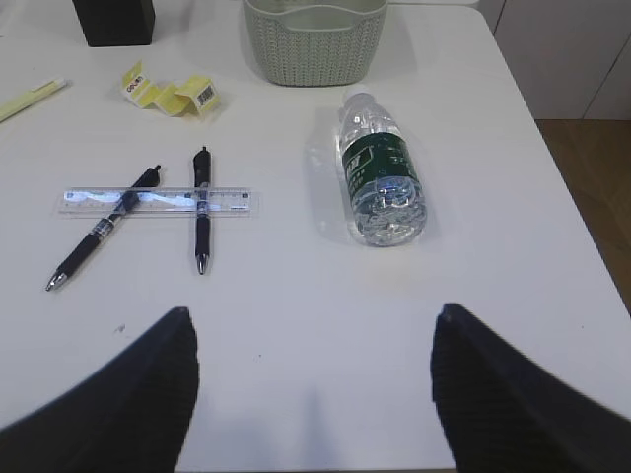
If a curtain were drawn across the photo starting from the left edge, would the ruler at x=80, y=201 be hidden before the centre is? yes
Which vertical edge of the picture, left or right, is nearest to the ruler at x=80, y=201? left
